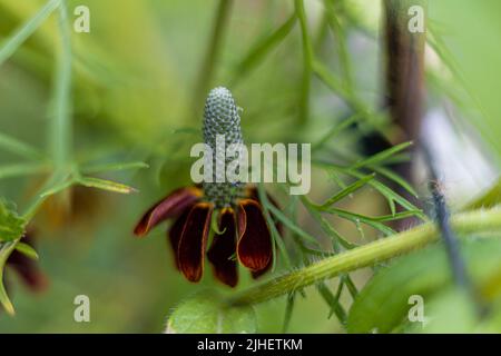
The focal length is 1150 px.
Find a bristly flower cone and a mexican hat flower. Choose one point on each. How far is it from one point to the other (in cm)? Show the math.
Bristly flower cone: pixel (232, 135), depth ≈ 29.1 cm
Mexican hat flower: pixel (216, 205), depth ≈ 30.1 cm
Offset in the image plane ≈ 1.8 cm
Depth offset = 30.1 − 29.1 = 1.0 cm
Straight-line distance = √(offset in the image plane² + depth offset²) = √(1.8² + 1.0²) = 2.1 cm
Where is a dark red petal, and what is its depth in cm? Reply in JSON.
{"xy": [225, 249], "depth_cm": 29.4}
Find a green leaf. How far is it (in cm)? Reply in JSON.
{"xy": [210, 316], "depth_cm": 27.8}
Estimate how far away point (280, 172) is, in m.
0.32
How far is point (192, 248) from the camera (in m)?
0.29
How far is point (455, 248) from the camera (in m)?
0.25
